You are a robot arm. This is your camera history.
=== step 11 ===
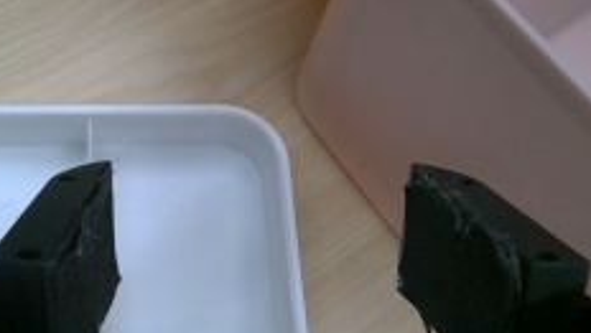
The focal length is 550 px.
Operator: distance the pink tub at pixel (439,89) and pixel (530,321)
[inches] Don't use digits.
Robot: Four inches
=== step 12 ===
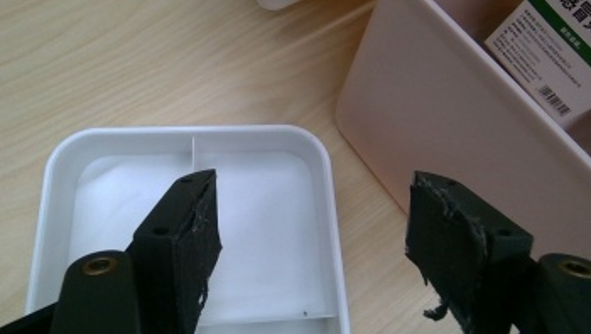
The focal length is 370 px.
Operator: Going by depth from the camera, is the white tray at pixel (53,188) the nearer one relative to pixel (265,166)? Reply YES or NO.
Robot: YES
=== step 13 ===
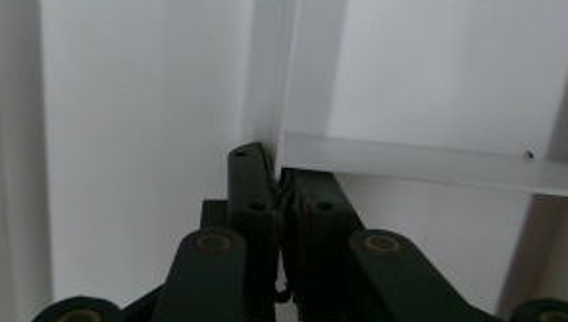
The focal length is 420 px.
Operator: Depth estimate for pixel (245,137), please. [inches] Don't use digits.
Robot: Six inches
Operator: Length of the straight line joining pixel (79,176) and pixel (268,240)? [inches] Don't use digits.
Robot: Four inches
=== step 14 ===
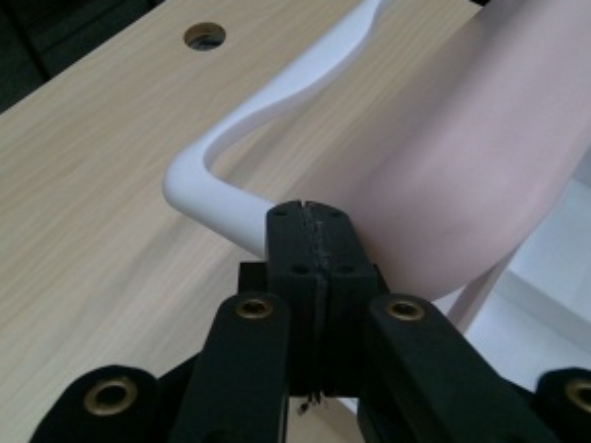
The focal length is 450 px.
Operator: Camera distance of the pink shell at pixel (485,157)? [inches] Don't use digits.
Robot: Four inches
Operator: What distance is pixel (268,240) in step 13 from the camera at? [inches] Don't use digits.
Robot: Three inches
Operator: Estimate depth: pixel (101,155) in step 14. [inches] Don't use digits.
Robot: Seventeen inches
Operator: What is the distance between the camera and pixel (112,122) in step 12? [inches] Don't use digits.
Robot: Nine inches
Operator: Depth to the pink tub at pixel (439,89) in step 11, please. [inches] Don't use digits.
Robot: Seven inches
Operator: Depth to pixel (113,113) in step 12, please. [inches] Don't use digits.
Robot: Nine inches
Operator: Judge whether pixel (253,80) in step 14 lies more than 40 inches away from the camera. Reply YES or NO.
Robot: NO
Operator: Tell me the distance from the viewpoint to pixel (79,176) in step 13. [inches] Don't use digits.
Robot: Six inches
